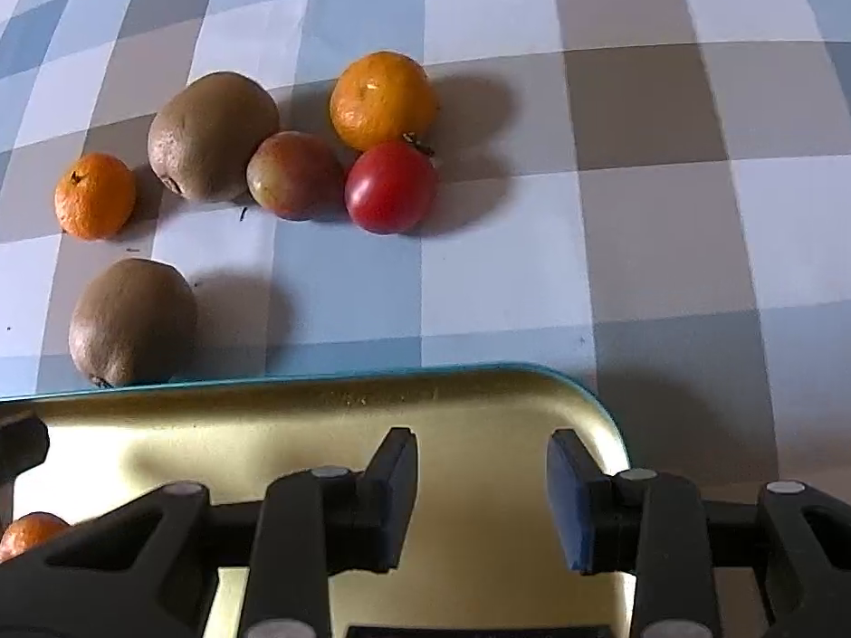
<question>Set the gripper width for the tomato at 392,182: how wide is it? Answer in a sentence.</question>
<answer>The real-world width of the tomato at 392,182 is close to 34 mm.</answer>
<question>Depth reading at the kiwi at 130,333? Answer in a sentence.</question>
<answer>The kiwi at 130,333 has a depth from the camera of 230 mm.</answer>
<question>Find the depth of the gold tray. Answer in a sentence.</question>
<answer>The z-distance from the camera to the gold tray is 224 mm.</answer>
